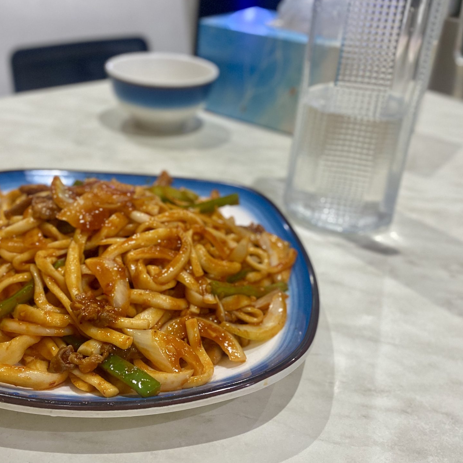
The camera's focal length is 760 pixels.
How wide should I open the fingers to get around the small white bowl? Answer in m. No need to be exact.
about 0.10 m

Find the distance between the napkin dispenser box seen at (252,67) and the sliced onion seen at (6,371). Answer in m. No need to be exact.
about 0.50 m

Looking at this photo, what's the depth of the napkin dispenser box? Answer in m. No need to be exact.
about 0.78 m

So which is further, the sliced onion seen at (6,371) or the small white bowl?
the small white bowl

